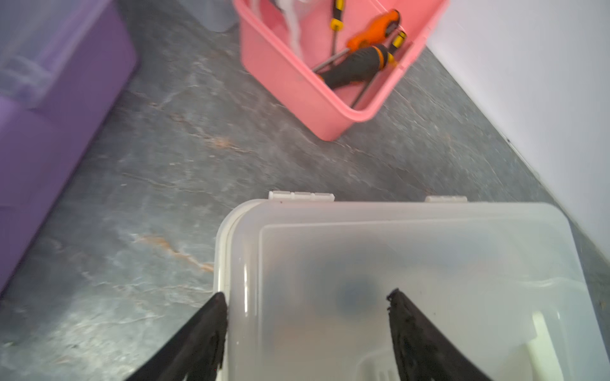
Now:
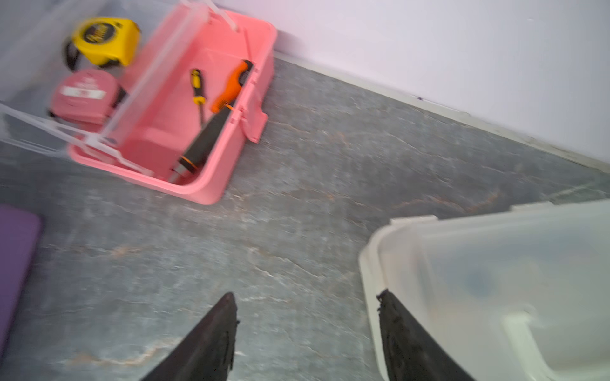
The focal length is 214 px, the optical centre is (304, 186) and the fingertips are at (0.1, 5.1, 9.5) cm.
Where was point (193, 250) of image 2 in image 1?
[296, 180]
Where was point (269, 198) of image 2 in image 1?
[376, 165]
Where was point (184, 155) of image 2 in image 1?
[321, 74]
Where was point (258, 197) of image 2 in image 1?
[367, 158]
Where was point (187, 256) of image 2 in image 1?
[289, 183]
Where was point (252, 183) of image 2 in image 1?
[364, 141]
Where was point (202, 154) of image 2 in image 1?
[341, 80]
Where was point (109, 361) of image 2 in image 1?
[186, 257]
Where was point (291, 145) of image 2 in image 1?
[406, 123]
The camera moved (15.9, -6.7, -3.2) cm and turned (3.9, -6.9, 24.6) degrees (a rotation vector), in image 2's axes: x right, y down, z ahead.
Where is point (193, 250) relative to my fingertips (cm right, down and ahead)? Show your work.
In image 1: (296, 180)
Lens distortion: small
Without the rotation = (296, 180) rotated by (-3.9, 6.9, -24.6) degrees = (322, 193)
Shift in x = 322 - 193 = 129 px
Pixels from centre = 322 - 304 = 18 px
Depth = (focal length · move right - pixels from centre · move ahead) / shift = (214 · 15.9 - 18 · (-3.2)) / 129 = (3402.6 - (-57.6)) / 129 = 3460.2 / 129 = 26.8 cm
Right of the camera ≈ -14.0 cm
Down from the camera ≈ 7.5 cm
Offset = (right, down, depth) - fingertips = (-14.0, 7.5, 26.8) - (0.1, 5.1, 9.5) = (-14.1, 2.4, 17.3) cm
Is that point where the fingertips would close? no
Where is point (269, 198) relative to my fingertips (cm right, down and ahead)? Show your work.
In image 1: (376, 165)
Lens distortion: small
Without the rotation = (376, 165) rotated by (-3.9, 6.9, -24.6) degrees = (391, 144)
Shift in x = 391 - 269 = 122 px
Pixels from centre = 391 - 304 = 87 px
Depth = (focal length · move right - pixels from centre · move ahead) / shift = (214 · 15.9 - 87 · (-3.2)) / 122 = (3402.6 - (-278.4)) / 122 = 3681 / 122 = 30.2 cm
Right of the camera = (x - centre x) · depth / focal length = (269 - 304) · 30.2 / 214 = -4.9 cm
Down from the camera = (y - centre y) · depth / focal length = (198 - 186) · 30.2 / 214 = 1.7 cm
Offset = (right, down, depth) - fingertips = (-4.9, 1.7, 30.2) - (0.1, 5.1, 9.5) = (-5.0, -3.4, 20.7) cm
Is that point where the fingertips would close? no
